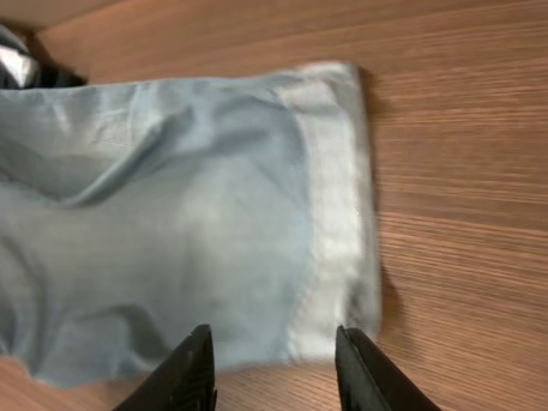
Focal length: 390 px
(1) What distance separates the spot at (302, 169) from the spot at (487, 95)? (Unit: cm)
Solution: 12.4 cm
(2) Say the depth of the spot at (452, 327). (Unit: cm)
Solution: 20.9 cm
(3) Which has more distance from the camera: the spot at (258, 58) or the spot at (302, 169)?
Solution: the spot at (258, 58)
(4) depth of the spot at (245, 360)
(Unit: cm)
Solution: 27.5 cm
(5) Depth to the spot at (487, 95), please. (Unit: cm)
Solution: 22.1 cm
